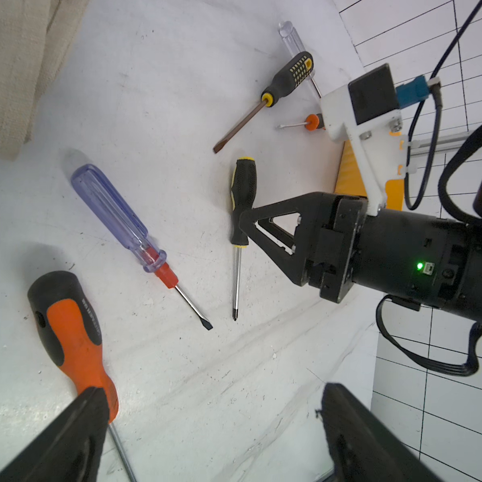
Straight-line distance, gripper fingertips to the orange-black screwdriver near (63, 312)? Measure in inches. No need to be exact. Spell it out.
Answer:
Four inches
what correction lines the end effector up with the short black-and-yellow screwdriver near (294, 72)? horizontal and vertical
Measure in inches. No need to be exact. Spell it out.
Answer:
Four inches to the right, then four inches up
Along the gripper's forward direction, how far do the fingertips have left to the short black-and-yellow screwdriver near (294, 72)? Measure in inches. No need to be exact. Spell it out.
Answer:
Twelve inches
